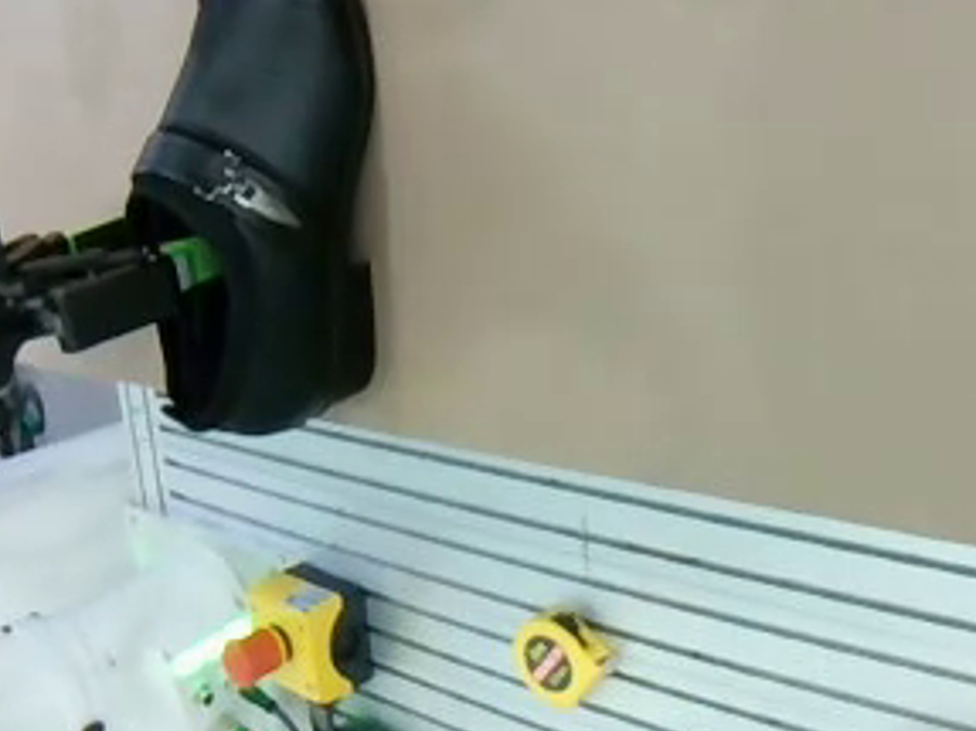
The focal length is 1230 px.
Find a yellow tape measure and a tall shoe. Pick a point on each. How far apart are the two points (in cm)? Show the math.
Yellow tape measure: at (566, 657), depth ~ 75.7 cm
Tall shoe: at (256, 154), depth ~ 51.7 cm
Offset in the image plane ~ 29.1 cm
Depth offset = 75.7 - 51.7 = 24.0 cm
Straight-line distance = sqrt(offset in the image plane**2 + depth offset**2) = sqrt(29.1**2 + 24.0**2) = 37.7 cm
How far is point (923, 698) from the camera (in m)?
0.633
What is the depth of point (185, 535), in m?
1.004
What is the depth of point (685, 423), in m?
0.501
